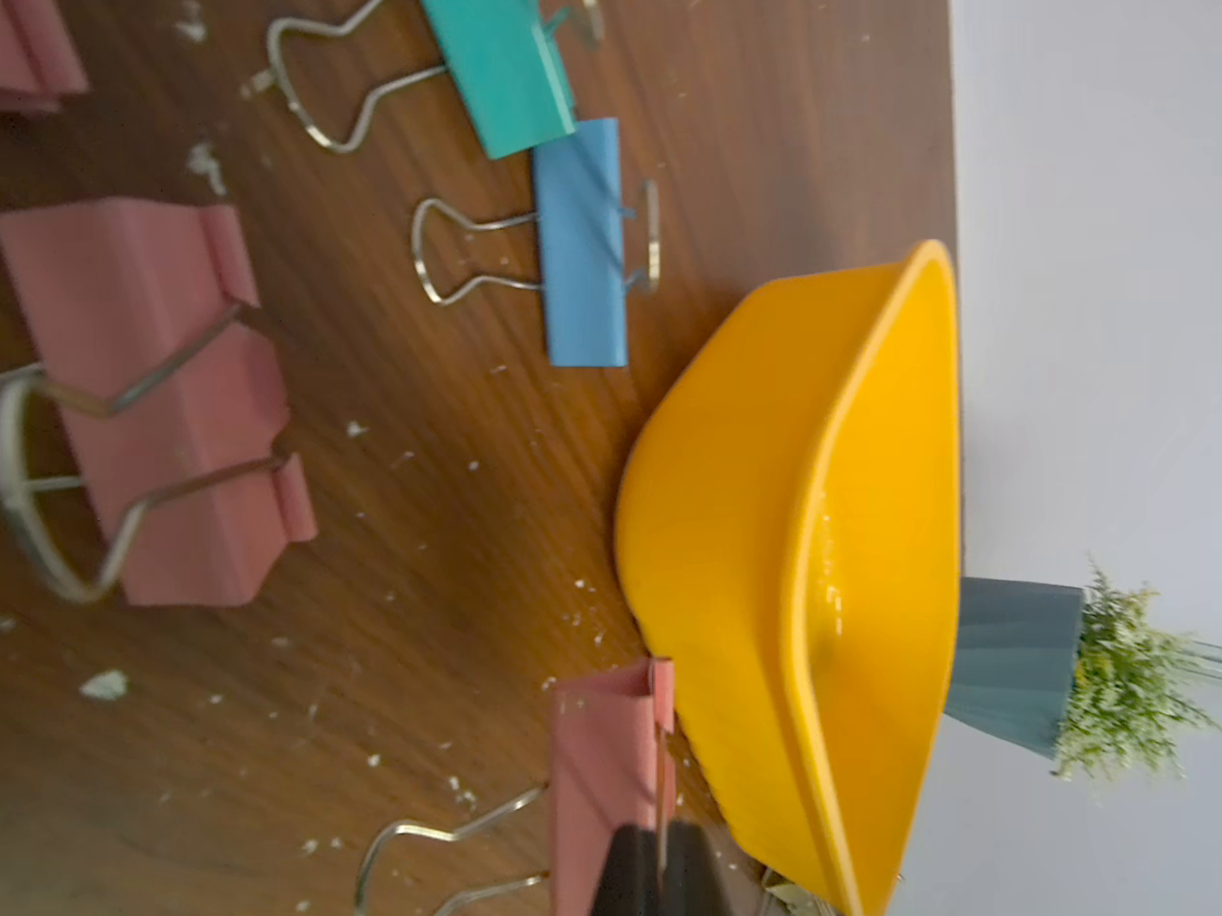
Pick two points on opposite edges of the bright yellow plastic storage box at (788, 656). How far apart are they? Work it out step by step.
Physical size ~ 20.9 cm
Endpoints: (788, 279), (788, 876)
Size in the image = 876 - 279 = 597 px
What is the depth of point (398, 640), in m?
0.143
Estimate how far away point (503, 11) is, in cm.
12.5
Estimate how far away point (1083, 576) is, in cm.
76.0
